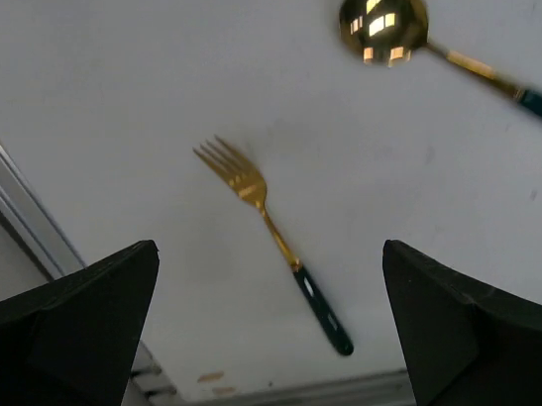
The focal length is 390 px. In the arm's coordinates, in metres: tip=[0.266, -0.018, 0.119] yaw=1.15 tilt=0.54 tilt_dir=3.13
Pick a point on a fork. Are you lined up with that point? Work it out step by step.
Fork: at (221, 156)
Going straight down, the gripper lands at: (312, 168)
Gap right in the image ≈ -0.060 m
Gap up in the image ≈ 0.005 m
Image right, in the arm's axes = (cos(yaw), sin(yaw)) = (cos(1.15), sin(1.15)) = (0.408, 0.913)
Image up, in the arm's axes = (-sin(yaw), cos(yaw)) = (-0.913, 0.408)
Move = gap right × image right + gap up × image up = -0.060 × (0.408, 0.913) + 0.005 × (-0.913, 0.408) = (-0.029, -0.053) m
Target = tip + move = (0.266, -0.018) + (-0.029, -0.053) = (0.237, -0.071) m
Distance to move = √((-0.029)² + (-0.053)²) = 0.060 m
Lined up (within 0.02 m)? 0.060 ≥ 0.02, so no
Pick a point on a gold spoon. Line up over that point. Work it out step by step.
Gold spoon: at (383, 22)
Going straight down, the gripper lands at: (312, 168)
Gap right in the image ≈ 0.037 m
Gap up in the image ≈ 0.082 m
Image right, in the arm's axes = (cos(yaw), sin(yaw)) = (cos(1.15), sin(1.15)) = (0.408, 0.913)
Image up, in the arm's axes = (-sin(yaw), cos(yaw)) = (-0.913, 0.408)
Move = gap right × image right + gap up × image up = 0.037 × (0.408, 0.913) + 0.082 × (-0.913, 0.408) = (-0.060, 0.067) m
Target = tip + move = (0.266, -0.018) + (-0.060, 0.067) = (0.206, 0.049) m
Distance to move = √((-0.060)² + 0.067²) = 0.090 m
Lined up before the move (within 0.02 m)? 0.090 ≥ 0.02, so no
